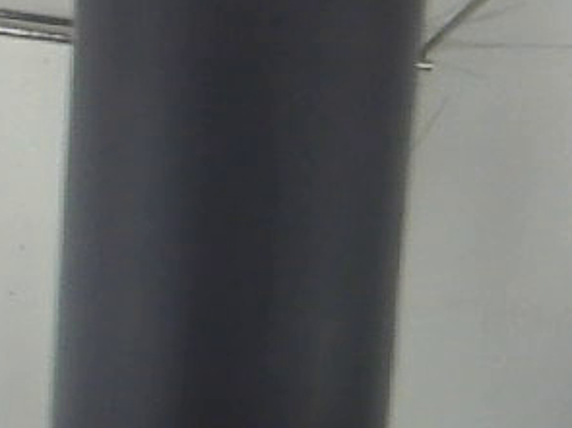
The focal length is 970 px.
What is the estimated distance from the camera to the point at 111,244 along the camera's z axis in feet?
0.280

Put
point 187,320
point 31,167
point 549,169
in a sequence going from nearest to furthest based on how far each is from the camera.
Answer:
point 187,320 < point 31,167 < point 549,169

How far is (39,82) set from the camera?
0.233 meters

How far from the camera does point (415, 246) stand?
0.248 metres

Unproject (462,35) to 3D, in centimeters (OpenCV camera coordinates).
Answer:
(4.4, -4.5, 25.4)

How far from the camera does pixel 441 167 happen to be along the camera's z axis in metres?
0.251

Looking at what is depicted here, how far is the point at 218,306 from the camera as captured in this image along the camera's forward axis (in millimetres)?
83

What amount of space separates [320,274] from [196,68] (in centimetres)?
2.1

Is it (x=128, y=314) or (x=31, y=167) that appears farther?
(x=31, y=167)

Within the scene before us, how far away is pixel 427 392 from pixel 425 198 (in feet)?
0.159

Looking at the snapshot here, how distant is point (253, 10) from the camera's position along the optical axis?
8.5 centimetres

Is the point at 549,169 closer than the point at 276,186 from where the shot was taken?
No

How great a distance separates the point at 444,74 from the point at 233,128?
0.579 feet

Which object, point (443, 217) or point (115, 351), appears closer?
point (115, 351)

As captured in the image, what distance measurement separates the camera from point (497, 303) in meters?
0.251

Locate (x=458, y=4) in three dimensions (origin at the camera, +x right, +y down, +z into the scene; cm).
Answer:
(4.3, -5.3, 25.5)

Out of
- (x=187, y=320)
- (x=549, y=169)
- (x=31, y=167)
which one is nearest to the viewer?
(x=187, y=320)

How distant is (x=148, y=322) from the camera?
84mm

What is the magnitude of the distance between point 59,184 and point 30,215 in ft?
0.034

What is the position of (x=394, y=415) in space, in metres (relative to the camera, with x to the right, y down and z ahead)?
(0.027, 0.050, 0.243)

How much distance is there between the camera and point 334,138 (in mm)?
88

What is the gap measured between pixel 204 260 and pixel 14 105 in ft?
0.531

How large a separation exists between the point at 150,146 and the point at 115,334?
0.056 ft
